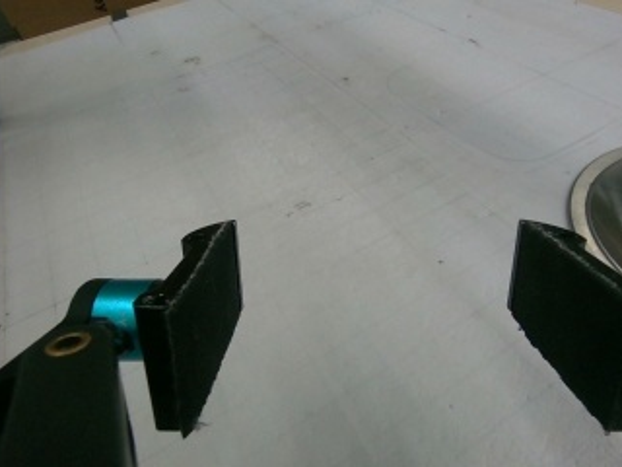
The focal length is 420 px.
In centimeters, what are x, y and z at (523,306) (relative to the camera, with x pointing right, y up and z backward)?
(5.0, -1.7, -9.6)

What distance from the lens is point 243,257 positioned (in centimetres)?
22.0

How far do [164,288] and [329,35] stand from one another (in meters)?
0.383

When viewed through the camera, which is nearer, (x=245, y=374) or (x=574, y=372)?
(x=574, y=372)

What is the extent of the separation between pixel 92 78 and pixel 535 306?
16.97 inches

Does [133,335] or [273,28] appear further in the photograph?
[273,28]

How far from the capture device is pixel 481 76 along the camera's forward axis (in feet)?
1.022

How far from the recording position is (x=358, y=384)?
0.165 meters

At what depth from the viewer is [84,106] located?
36.6cm

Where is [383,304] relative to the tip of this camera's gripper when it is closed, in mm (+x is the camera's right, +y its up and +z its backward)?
(18, -25, -76)

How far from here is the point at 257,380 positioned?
0.172 meters

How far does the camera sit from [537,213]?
0.211 meters

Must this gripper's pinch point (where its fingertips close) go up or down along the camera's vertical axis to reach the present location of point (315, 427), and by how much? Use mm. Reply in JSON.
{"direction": "down", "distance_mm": 65}

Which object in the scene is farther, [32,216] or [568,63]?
[568,63]

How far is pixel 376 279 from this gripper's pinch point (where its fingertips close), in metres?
0.089

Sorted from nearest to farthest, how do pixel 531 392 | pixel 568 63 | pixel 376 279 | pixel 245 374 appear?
1. pixel 531 392
2. pixel 245 374
3. pixel 376 279
4. pixel 568 63

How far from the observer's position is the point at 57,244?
9.78 inches

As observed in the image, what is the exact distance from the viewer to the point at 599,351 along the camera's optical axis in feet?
0.231

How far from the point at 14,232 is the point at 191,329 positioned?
0.244 metres

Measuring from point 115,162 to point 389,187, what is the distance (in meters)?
0.190

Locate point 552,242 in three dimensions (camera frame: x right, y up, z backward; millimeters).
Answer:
(50, -2, -85)

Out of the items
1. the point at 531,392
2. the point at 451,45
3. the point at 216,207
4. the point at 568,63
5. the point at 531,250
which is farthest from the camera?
the point at 451,45

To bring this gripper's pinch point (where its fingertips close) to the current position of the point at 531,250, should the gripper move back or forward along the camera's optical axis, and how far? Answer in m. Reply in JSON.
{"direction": "back", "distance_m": 0.019}

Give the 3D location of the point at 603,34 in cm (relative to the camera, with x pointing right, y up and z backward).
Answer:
(24.1, 16.4, -33.3)

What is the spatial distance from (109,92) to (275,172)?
0.208 m

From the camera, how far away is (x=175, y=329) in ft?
0.226

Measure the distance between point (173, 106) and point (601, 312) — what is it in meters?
0.337
